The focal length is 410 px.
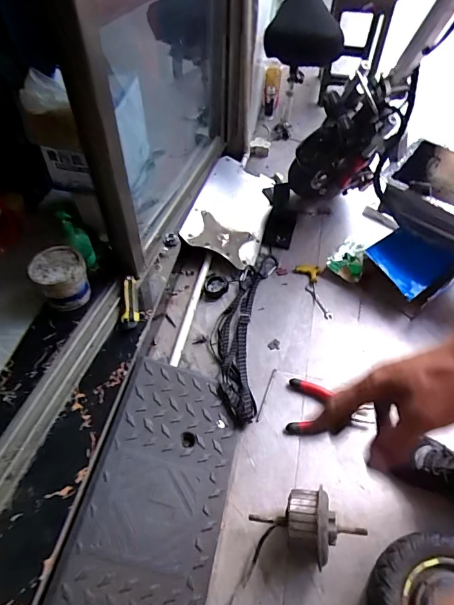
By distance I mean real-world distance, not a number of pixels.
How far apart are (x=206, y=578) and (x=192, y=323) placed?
1.810ft

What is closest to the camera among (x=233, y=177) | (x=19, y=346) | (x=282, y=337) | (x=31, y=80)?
(x=31, y=80)

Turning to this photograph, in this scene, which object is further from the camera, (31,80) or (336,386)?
(336,386)

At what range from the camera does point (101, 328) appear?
0.934 meters

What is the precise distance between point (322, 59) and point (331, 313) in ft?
2.998

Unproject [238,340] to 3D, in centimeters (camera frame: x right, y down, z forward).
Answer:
(2.8, 9.6, 101.4)

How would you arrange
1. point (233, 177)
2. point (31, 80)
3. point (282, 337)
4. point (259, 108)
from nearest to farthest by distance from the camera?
point (31, 80)
point (282, 337)
point (233, 177)
point (259, 108)

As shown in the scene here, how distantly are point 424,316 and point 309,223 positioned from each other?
0.441m

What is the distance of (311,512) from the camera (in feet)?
2.261

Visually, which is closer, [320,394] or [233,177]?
[320,394]

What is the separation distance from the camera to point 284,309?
3.578 feet

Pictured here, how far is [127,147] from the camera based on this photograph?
1.028 meters

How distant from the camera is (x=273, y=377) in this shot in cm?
96.4

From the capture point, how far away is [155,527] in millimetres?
734

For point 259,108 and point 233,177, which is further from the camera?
point 259,108

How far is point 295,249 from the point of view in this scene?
3.953 feet

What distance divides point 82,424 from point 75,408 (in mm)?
40

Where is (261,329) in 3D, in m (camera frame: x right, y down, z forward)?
(0.088, 0.070, 1.042)

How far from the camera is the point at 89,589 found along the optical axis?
0.656 metres

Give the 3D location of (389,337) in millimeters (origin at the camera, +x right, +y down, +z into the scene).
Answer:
(417, 89, 1047)

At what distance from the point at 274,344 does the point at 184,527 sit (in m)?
0.458

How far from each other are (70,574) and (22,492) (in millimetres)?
168

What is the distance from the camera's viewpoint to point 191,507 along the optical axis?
2.531ft
